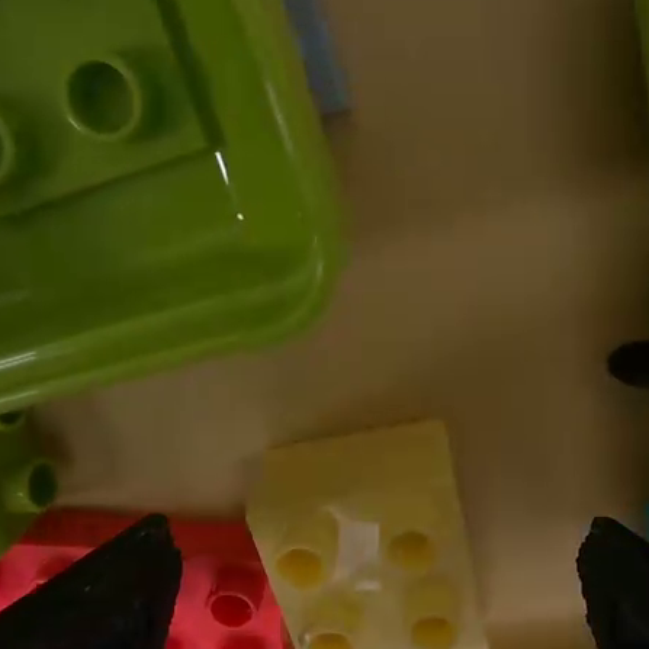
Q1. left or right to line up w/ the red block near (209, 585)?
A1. left

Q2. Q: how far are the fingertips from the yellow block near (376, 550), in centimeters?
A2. 0.6 centimeters

